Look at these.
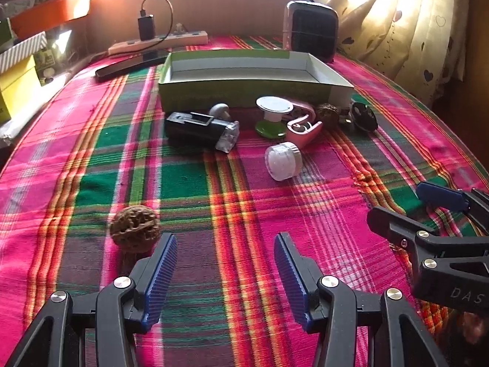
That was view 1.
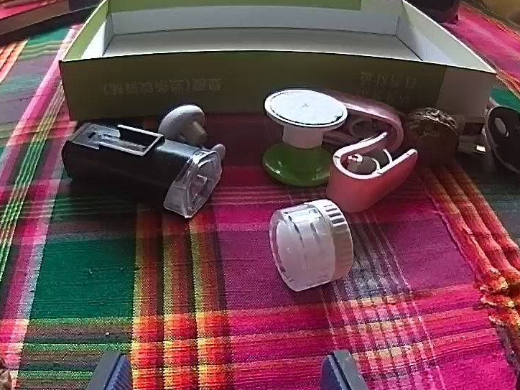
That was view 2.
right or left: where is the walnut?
Right.
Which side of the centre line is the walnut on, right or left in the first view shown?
Right.
